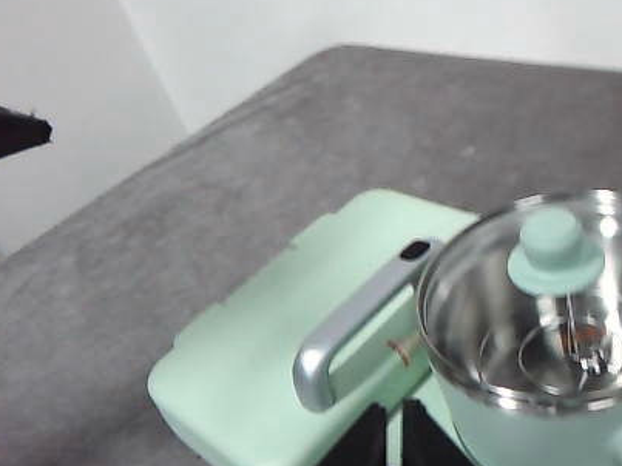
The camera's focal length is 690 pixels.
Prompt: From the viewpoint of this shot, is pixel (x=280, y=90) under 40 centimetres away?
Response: no

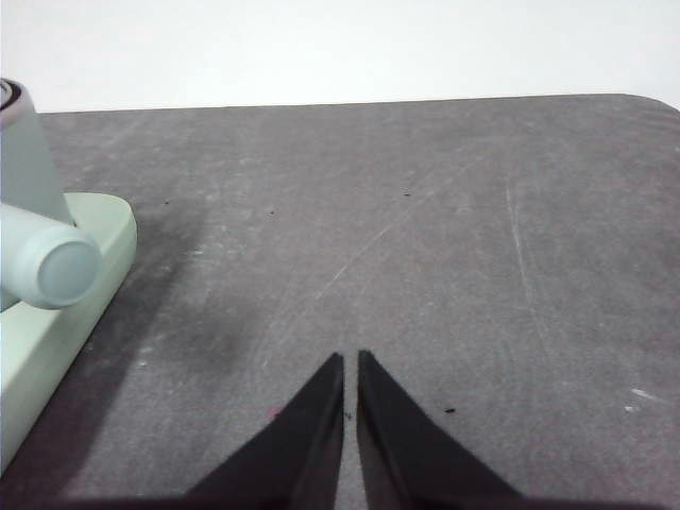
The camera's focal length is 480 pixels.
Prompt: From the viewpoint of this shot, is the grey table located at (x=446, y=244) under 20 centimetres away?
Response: no

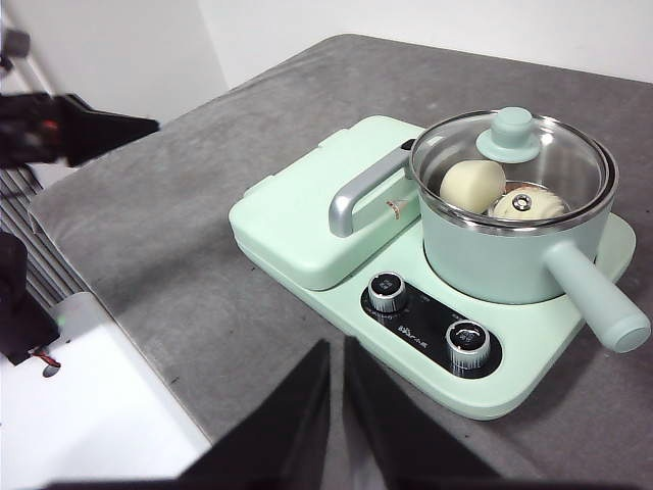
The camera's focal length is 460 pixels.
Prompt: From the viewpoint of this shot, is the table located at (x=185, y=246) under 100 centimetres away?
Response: yes

